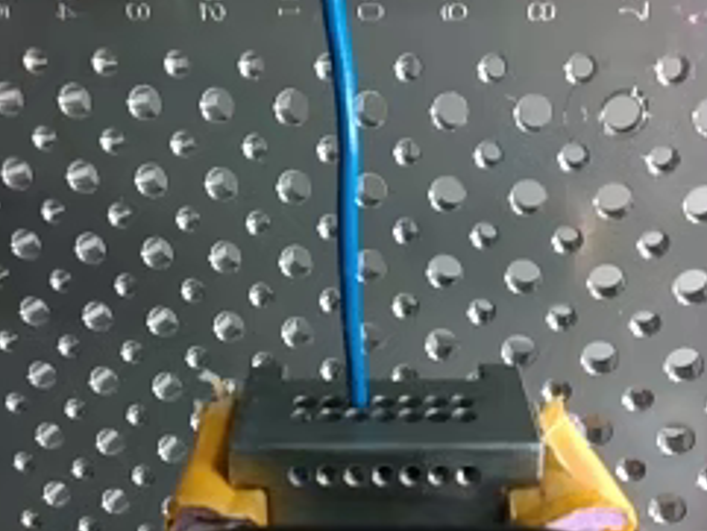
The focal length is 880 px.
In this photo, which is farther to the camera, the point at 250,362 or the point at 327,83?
the point at 250,362

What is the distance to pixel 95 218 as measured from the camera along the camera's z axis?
0.246 meters

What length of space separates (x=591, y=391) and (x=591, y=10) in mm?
93

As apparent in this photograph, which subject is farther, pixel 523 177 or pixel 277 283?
pixel 277 283

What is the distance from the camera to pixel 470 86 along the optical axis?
21.2 cm

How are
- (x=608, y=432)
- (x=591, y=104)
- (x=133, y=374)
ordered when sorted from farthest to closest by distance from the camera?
(x=133, y=374) → (x=608, y=432) → (x=591, y=104)

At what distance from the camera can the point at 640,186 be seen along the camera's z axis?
0.208 m

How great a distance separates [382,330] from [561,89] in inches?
3.00

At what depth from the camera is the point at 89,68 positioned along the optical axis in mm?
234

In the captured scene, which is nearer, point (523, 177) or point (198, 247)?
point (523, 177)

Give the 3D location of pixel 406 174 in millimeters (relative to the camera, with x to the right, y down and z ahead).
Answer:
(13, -23, 221)

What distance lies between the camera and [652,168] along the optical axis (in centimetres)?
20.7

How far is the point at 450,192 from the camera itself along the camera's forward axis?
0.722 ft

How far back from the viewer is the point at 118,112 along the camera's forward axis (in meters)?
0.236

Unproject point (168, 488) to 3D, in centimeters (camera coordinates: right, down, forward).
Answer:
(-5.6, 6.7, 26.5)

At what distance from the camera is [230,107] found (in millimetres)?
228

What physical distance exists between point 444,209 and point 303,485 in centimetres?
12.1

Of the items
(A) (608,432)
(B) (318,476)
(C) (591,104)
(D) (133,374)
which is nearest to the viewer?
(B) (318,476)

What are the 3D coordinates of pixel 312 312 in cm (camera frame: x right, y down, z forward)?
(-1.1, 1.3, 23.8)

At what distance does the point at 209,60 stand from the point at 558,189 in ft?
0.304

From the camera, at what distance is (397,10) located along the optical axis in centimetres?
21.1

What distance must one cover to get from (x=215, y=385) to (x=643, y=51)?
0.462 ft
